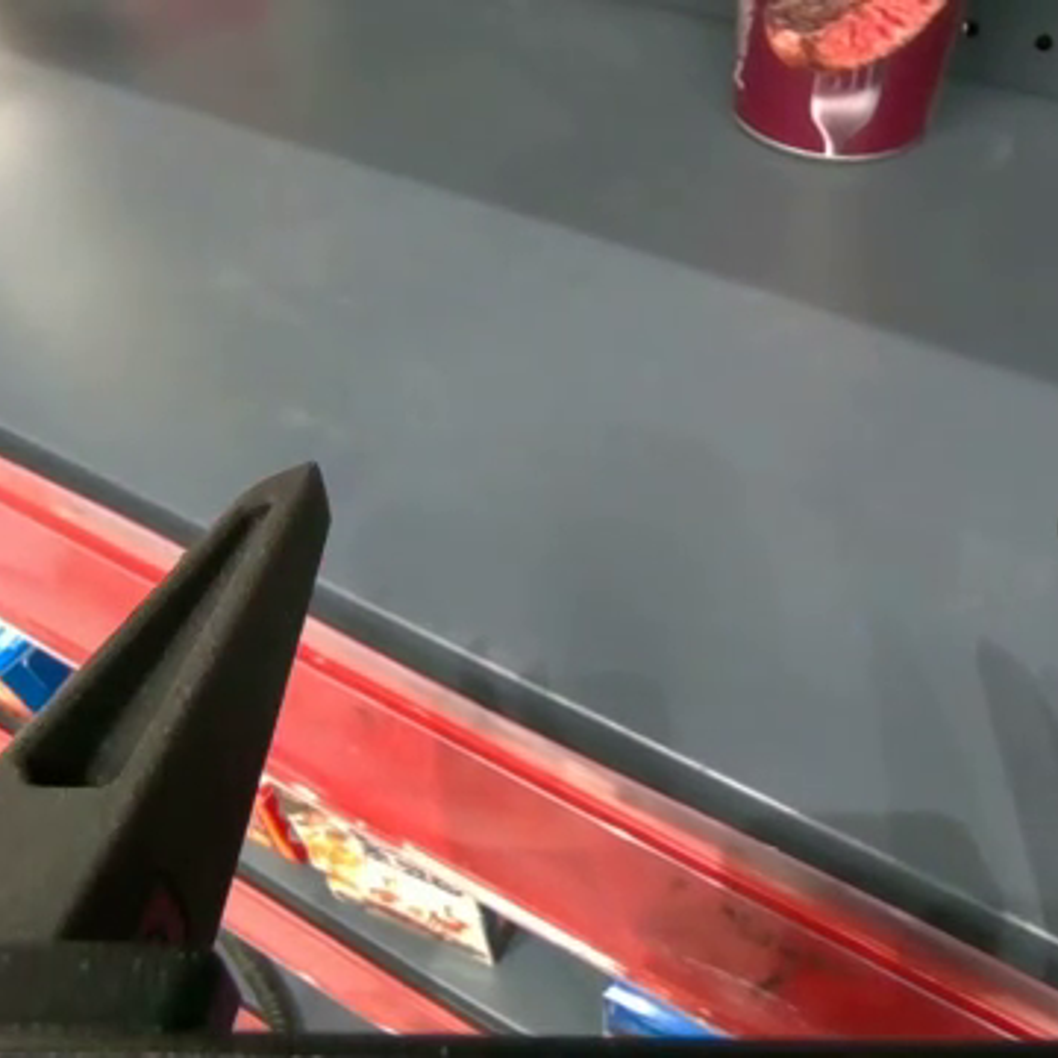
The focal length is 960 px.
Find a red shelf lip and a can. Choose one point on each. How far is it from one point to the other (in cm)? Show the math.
Red shelf lip: pixel (712, 921), depth ~ 16.4 cm
Can: pixel (836, 57), depth ~ 28.2 cm
Gap across the image ~ 21.1 cm
Depth gap = 28.2 - 16.4 = 11.8 cm
Distance = sqrt(gap across the image**2 + depth gap**2) = sqrt(21.1**2 + 11.8**2) = 24.2 cm
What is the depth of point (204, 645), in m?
0.090
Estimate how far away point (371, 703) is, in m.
0.178
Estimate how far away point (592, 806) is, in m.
0.164
